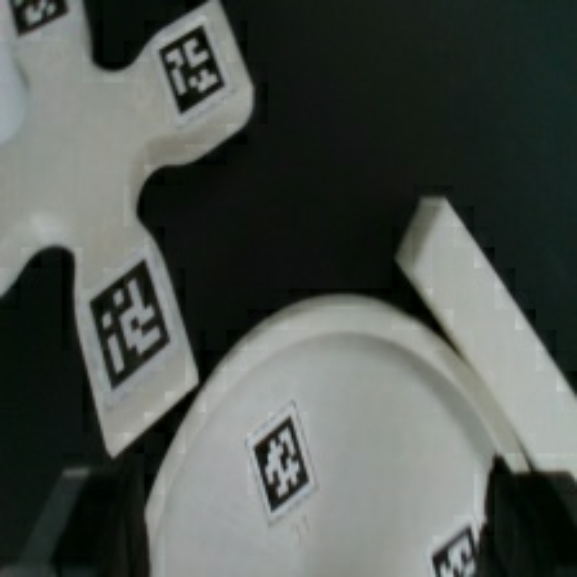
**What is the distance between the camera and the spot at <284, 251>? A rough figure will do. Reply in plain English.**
The range from the camera to the spot at <284, 251> is 19 centimetres.

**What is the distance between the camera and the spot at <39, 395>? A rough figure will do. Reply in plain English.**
The range from the camera to the spot at <39, 395> is 20 centimetres.

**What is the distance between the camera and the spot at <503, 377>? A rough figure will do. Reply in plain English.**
The range from the camera to the spot at <503, 377> is 16 centimetres.

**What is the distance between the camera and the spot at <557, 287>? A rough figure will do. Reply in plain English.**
The range from the camera to the spot at <557, 287> is 19 centimetres.

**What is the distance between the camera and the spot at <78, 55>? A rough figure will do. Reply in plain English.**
The range from the camera to the spot at <78, 55> is 16 centimetres.

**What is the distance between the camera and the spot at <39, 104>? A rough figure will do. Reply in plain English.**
The range from the camera to the spot at <39, 104> is 15 centimetres.

